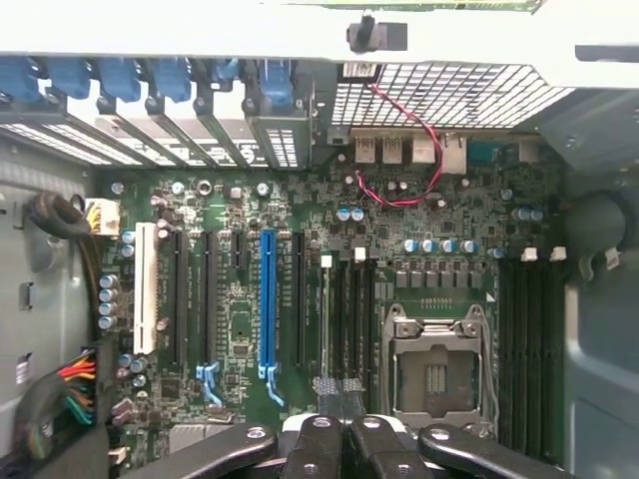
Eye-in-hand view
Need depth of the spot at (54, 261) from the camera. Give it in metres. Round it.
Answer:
0.23
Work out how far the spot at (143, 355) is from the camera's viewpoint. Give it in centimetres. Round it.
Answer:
27
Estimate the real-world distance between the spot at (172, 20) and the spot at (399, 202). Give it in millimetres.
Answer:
186
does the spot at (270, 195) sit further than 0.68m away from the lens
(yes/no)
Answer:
no
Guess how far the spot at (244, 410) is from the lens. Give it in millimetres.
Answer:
270
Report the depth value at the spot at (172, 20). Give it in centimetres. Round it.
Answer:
12
